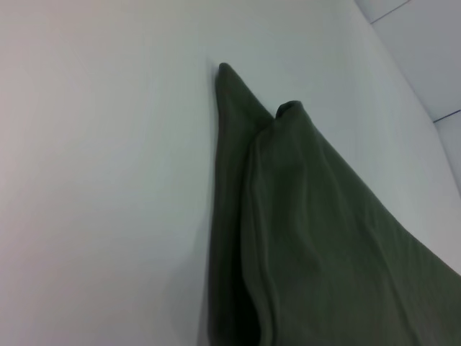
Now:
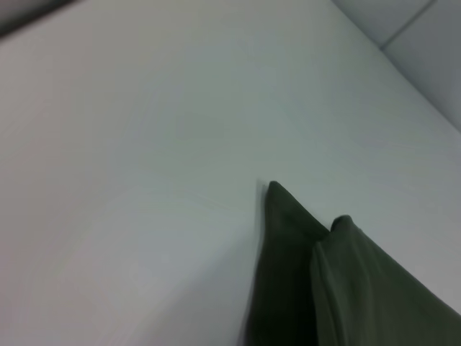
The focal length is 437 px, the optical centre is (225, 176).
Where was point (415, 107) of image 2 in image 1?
out of view
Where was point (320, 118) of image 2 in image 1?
out of view
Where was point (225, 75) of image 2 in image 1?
out of view
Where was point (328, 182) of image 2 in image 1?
out of view
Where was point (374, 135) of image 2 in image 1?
out of view
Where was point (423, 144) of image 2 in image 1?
out of view
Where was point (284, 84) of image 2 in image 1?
out of view
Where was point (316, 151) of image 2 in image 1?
out of view
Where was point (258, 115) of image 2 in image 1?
out of view
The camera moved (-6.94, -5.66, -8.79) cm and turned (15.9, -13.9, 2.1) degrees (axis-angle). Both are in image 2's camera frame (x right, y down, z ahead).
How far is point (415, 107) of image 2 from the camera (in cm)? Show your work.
Match in image 1: out of view, so can't triangulate
Depth by eye ~ 85.5 cm
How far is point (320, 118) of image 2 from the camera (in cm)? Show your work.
Match in image 1: out of view, so can't triangulate
Depth by eye ~ 50.4 cm
